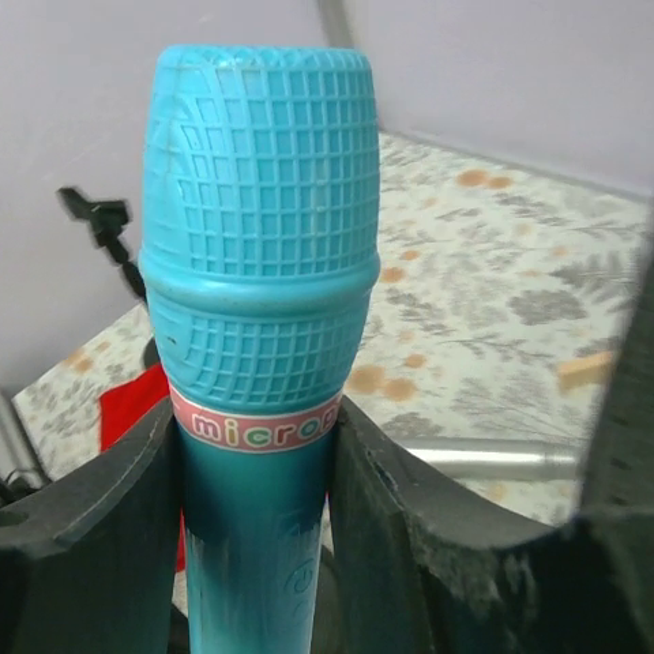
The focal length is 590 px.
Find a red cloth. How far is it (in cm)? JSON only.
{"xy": [127, 401], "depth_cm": 68.8}
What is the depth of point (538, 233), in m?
0.675
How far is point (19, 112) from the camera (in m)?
0.719
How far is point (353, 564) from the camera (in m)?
0.095
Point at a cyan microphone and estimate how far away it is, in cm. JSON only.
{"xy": [259, 241], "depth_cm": 9.2}
